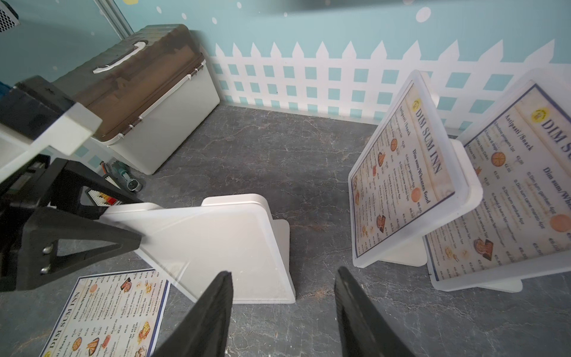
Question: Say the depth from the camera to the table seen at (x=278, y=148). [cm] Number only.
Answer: 50.4

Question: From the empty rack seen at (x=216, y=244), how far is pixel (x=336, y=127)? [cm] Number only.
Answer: 40.9

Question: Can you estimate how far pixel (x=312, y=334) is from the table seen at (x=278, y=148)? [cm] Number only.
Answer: 35.4

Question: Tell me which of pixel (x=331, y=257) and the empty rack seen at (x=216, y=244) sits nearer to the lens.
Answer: empty rack seen at (x=216, y=244)

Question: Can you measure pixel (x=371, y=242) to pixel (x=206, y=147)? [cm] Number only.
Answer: 45.9

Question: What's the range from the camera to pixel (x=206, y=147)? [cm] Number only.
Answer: 55.4

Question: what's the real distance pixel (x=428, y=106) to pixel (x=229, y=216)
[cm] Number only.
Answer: 22.3

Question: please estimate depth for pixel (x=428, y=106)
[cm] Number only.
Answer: 20.7

